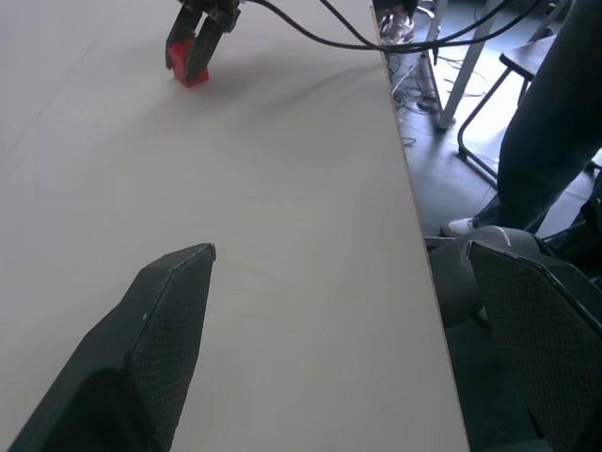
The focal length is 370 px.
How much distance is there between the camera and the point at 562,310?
0.07 metres

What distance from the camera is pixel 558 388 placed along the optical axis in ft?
0.22

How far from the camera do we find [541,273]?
7.4cm

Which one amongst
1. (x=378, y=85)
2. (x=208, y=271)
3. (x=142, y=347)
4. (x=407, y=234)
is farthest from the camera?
(x=378, y=85)

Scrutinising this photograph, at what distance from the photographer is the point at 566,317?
2.62 inches

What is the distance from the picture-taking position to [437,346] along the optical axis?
23.6 centimetres

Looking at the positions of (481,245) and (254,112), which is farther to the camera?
(254,112)

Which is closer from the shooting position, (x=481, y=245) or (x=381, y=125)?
(x=481, y=245)

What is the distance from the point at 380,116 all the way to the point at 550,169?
682 millimetres

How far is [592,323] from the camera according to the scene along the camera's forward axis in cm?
6.2

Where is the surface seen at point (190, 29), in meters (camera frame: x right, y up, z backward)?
(-0.116, 0.208, -0.386)

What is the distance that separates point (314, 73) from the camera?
0.42 meters

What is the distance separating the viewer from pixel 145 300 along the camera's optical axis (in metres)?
0.07

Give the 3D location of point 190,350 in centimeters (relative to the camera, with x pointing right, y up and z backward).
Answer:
(-2.4, -2.7, -8.0)

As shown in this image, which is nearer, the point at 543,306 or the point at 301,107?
the point at 543,306

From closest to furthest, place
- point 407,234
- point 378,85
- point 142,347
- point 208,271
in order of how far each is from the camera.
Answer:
1. point 142,347
2. point 208,271
3. point 407,234
4. point 378,85

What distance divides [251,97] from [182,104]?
0.07 metres

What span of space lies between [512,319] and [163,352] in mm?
74

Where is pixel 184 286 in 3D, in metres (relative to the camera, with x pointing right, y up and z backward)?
(-0.025, -0.013, -0.079)

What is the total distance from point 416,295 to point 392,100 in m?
0.23

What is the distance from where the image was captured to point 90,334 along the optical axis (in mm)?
62

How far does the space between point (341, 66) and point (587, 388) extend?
0.42m

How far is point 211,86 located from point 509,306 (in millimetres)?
398
